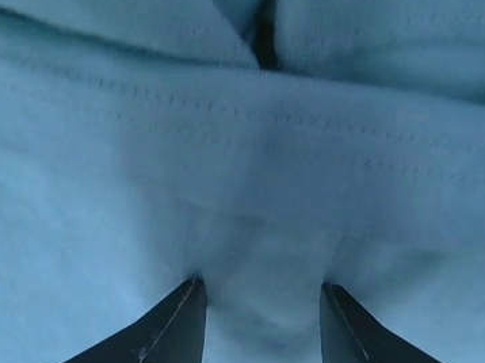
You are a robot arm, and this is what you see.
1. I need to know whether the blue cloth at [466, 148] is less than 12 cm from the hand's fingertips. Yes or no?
yes
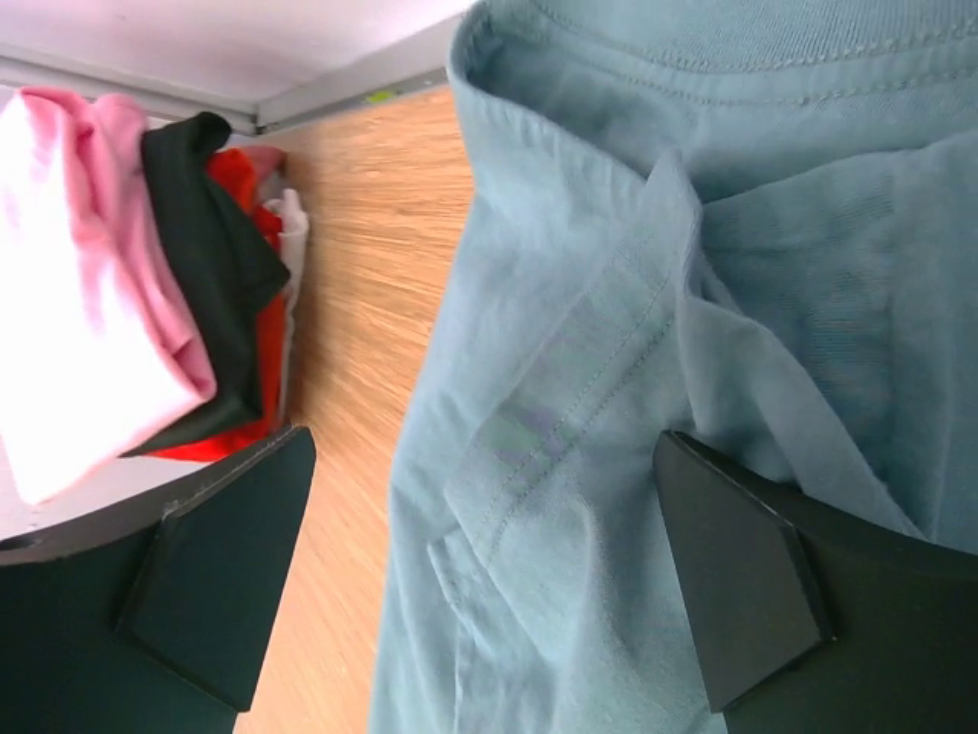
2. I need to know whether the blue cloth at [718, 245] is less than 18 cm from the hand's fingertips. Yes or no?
yes
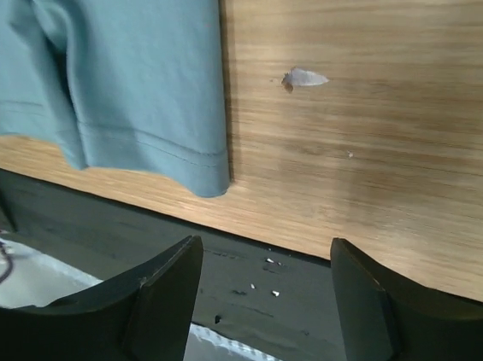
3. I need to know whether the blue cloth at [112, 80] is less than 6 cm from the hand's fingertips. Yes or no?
no
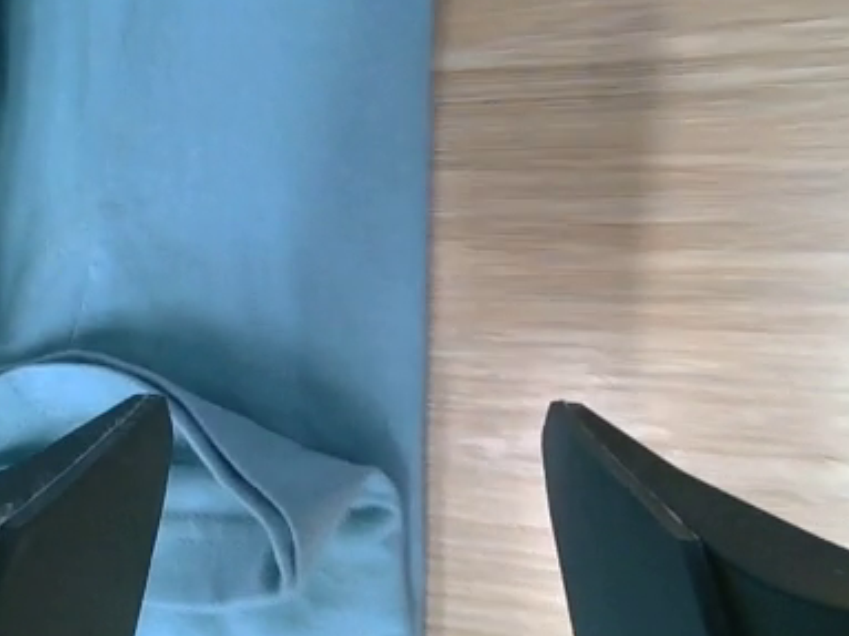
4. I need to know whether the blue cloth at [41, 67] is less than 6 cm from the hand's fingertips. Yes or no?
no
